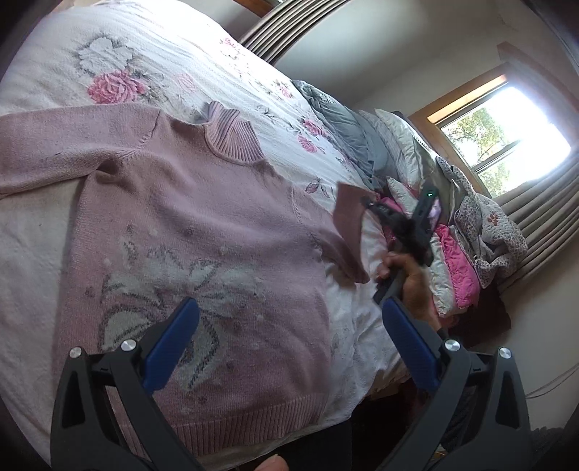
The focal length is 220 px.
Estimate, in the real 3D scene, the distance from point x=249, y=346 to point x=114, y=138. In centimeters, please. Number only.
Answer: 34.4
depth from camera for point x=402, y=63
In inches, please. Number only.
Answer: 58.5
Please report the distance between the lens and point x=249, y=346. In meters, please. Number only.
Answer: 0.276
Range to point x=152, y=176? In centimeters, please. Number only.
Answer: 25.1
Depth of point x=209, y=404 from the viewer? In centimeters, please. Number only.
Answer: 20.2
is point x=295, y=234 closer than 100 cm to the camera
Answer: yes
